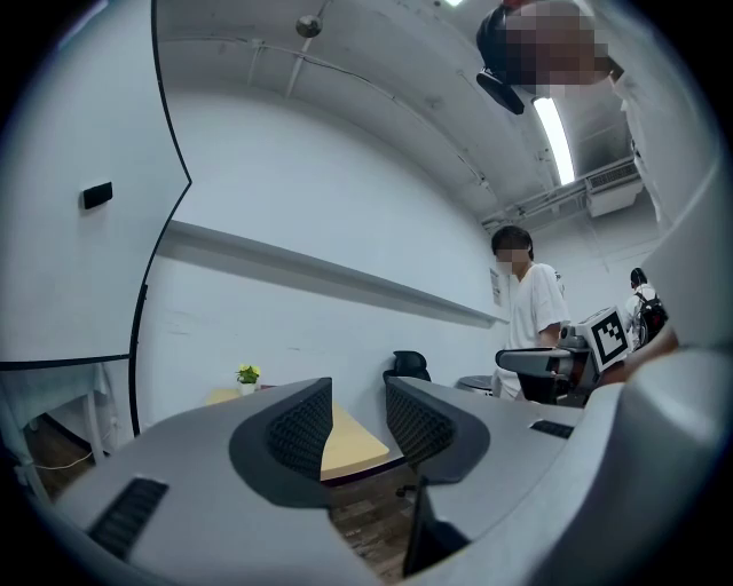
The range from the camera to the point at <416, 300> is 146.9 cm.
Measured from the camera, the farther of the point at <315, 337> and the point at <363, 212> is the point at <363, 212>.
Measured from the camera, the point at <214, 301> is 74.7 cm away.
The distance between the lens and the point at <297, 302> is 97.4 cm.
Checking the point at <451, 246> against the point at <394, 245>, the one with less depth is the point at <394, 245>.
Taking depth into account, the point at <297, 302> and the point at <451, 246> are 165.5 cm apart.
